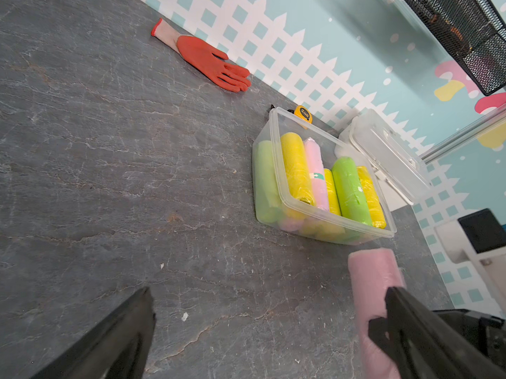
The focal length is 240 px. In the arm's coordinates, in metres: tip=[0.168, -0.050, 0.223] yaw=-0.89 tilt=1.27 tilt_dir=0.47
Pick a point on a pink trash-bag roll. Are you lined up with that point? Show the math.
Pink trash-bag roll: pixel (314, 157)
Spot straight below the gripper: (141, 358)
Error right in the image ≈ 0.182 m
Error up in the image ≈ 0.277 m
Image right, in the arm's axes = (cos(yaw), sin(yaw)) = (cos(-0.89), sin(-0.89)) = (0.629, -0.777)
Image up, in the arm's axes = (-sin(yaw), cos(yaw)) = (0.777, 0.629)
Move = error right * image right + error up * image up = 0.182 * (0.629, -0.777) + 0.277 * (0.777, 0.629) = (0.330, 0.033) m
Goal = tip + move = (0.168, -0.050) + (0.330, 0.033) = (0.498, -0.017) m
Distance to move = sqrt(0.330^2 + 0.033^2) = 0.332 m
Lined up (within 0.02 m)? 0.332 >= 0.02, so no
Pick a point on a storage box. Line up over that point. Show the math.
Storage box: pixel (293, 216)
Spot straight below the gripper: (141, 358)
Error right in the image ≈ 0.150 m
Error up in the image ≈ 0.167 m
Image right, in the arm's axes = (cos(yaw), sin(yaw)) = (cos(-0.89), sin(-0.89)) = (0.629, -0.777)
Image up, in the arm's axes = (-sin(yaw), cos(yaw)) = (0.777, 0.629)
Move = error right * image right + error up * image up = 0.150 * (0.629, -0.777) + 0.167 * (0.777, 0.629) = (0.224, -0.012) m
Goal = tip + move = (0.168, -0.050) + (0.224, -0.012) = (0.392, -0.062) m
Distance to move = sqrt(0.224^2 + (-0.012)^2) = 0.224 m
Lined up before the move (within 0.02 m)? 0.224 >= 0.02, so no
